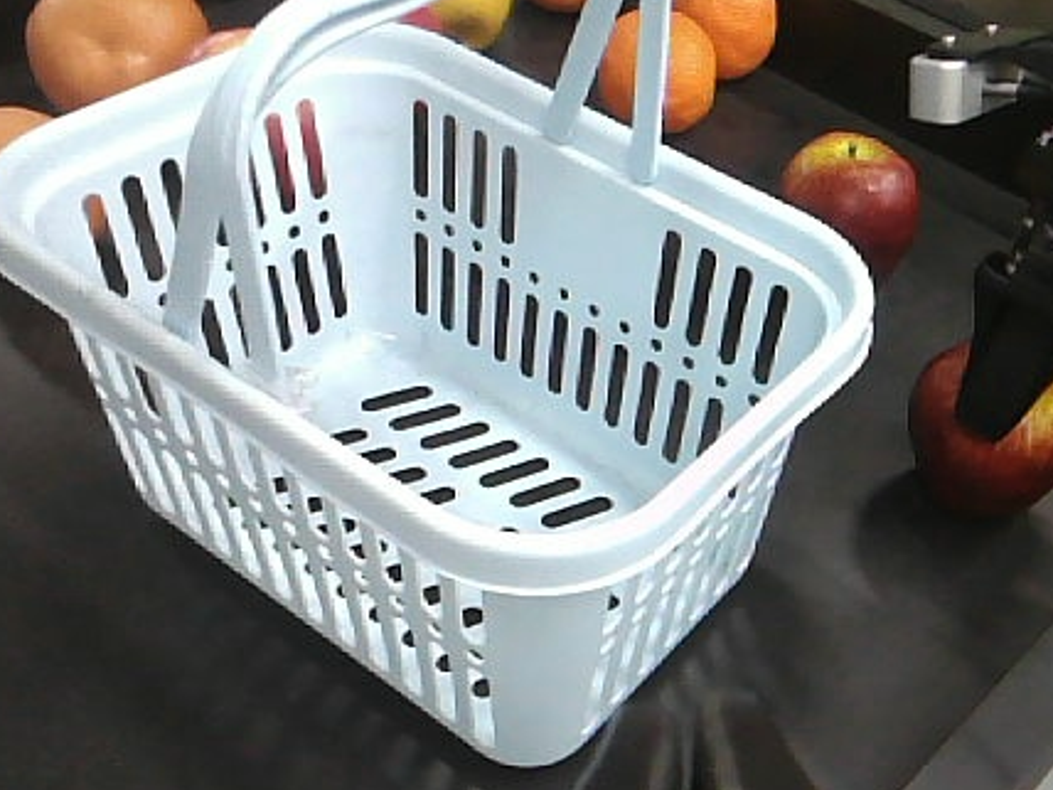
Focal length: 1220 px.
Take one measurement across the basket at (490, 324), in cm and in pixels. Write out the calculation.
Actual size ≈ 25.2 cm
Opposite edges: (172, 523), (728, 177)
Apparent size = √((728 − 172)² + (523 − 177)²) = 655 px
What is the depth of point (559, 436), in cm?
55.5
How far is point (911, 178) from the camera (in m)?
0.62
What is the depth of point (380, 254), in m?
0.56
